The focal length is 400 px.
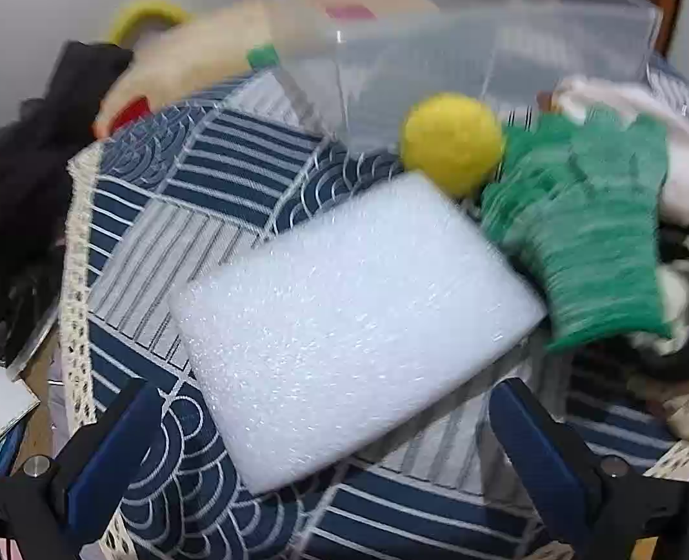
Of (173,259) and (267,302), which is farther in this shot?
(173,259)

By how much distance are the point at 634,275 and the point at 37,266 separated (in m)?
0.650

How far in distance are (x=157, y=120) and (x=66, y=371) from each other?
0.168 m

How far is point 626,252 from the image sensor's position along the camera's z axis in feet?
0.336

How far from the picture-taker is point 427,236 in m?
0.139

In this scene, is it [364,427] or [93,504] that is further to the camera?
[364,427]

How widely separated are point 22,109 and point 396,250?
0.928 m

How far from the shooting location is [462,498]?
117 mm

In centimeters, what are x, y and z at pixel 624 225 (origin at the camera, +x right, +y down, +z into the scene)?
(9.2, -1.7, 10.6)

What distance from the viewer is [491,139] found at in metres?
0.158

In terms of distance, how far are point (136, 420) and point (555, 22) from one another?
0.246 m

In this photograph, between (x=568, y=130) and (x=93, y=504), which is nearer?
(x=93, y=504)

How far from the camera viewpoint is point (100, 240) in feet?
0.601

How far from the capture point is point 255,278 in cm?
13.3

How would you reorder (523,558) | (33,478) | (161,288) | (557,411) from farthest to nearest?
(161,288) → (557,411) → (523,558) → (33,478)

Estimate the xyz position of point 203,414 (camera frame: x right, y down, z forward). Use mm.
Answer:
(-53, 52, 139)

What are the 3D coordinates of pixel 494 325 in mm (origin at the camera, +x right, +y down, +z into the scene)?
(49, 15, 122)

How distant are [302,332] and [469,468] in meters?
0.075

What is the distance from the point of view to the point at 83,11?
89.7cm

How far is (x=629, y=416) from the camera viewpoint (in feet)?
0.408

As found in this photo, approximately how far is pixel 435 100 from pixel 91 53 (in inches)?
28.89

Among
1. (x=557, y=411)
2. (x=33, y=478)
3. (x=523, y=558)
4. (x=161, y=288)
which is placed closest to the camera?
(x=33, y=478)

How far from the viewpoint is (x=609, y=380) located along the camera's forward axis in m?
0.134
